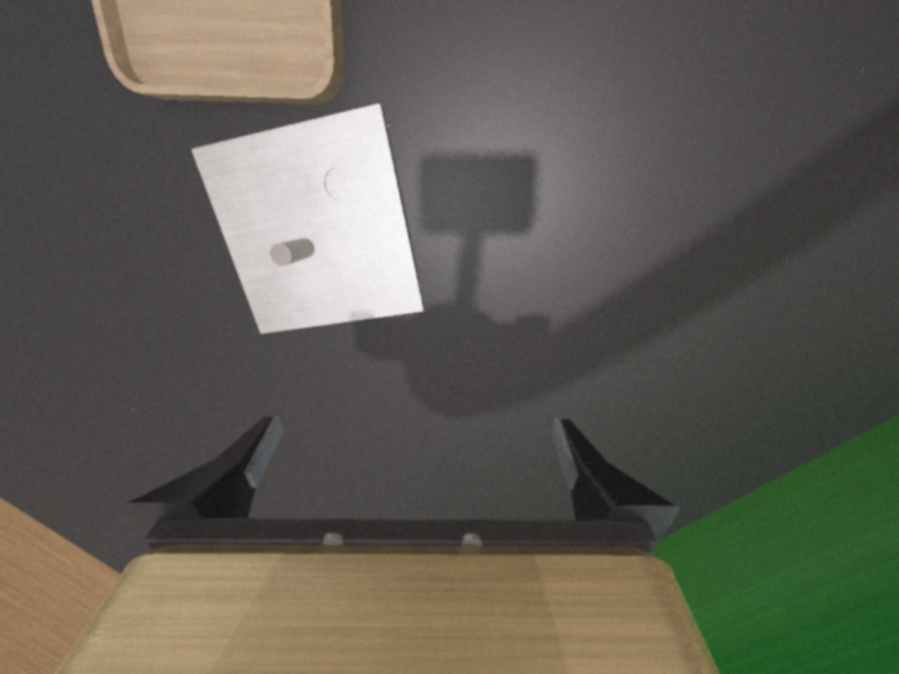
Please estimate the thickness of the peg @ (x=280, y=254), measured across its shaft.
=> 1.5 cm
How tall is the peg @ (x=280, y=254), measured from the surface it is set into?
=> 3.4 cm
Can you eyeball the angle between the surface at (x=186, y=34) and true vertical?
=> 90 degrees
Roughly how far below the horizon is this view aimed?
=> 68 degrees
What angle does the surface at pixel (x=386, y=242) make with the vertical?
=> 90 degrees
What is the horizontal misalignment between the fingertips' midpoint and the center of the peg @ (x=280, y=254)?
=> 12.0 cm
